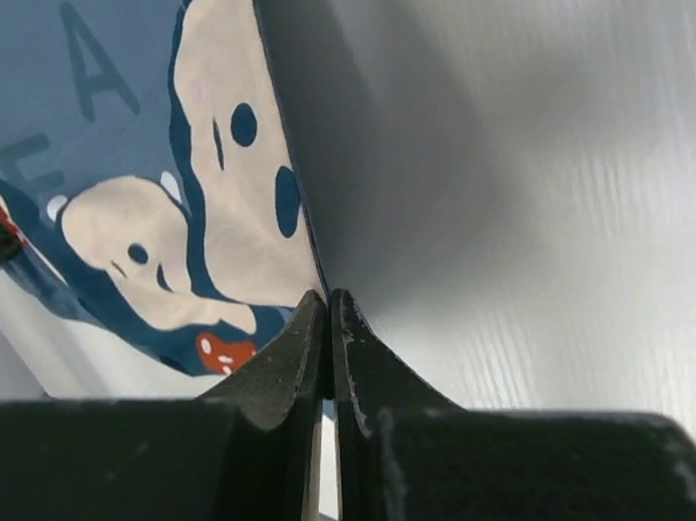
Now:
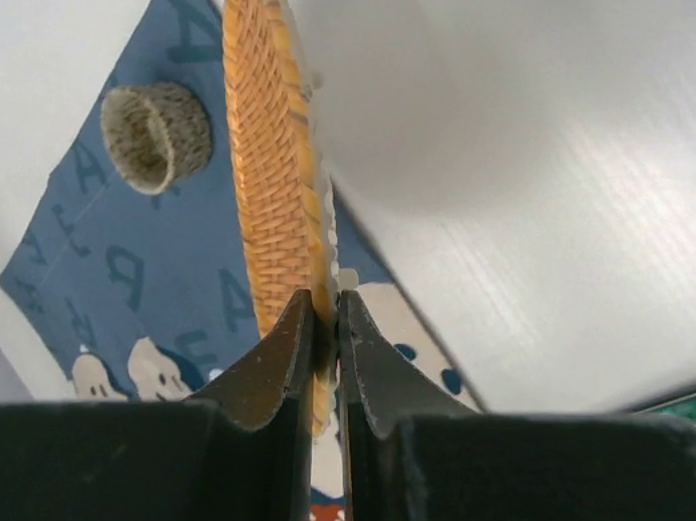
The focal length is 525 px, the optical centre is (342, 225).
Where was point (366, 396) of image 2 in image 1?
on the gripper
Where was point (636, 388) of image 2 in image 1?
out of view
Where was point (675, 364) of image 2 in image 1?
out of view
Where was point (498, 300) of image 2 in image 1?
out of view
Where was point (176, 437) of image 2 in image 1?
on the gripper
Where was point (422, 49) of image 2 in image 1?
out of view
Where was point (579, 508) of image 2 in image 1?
on the gripper
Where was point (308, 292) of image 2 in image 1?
on the gripper
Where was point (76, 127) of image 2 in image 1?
out of view
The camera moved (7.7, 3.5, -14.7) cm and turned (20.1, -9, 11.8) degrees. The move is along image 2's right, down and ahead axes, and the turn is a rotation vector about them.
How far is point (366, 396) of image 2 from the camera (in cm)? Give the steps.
In image 1: it moves with the camera, so can't triangulate
Depth: about 7.7 cm
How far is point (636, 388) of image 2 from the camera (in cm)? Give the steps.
In image 1: out of view, so can't triangulate
Depth: about 25.0 cm
